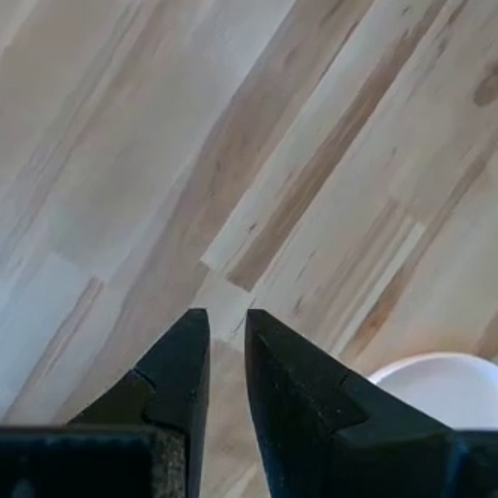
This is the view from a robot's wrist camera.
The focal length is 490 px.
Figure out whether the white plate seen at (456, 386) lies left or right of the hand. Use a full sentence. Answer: Relative to the end effector, the white plate seen at (456, 386) falls on the right.
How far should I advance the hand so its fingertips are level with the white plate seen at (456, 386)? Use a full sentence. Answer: In the pointing direction, the distance still to close between the jaws and the white plate seen at (456, 386) is 22.7 cm.
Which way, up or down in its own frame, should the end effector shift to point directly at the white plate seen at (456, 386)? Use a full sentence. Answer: For pointing at the white plate seen at (456, 386), the required vertical shift in gripper coordinates is down.
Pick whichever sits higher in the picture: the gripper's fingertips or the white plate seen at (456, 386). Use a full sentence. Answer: The gripper's fingertips are higher in the picture.
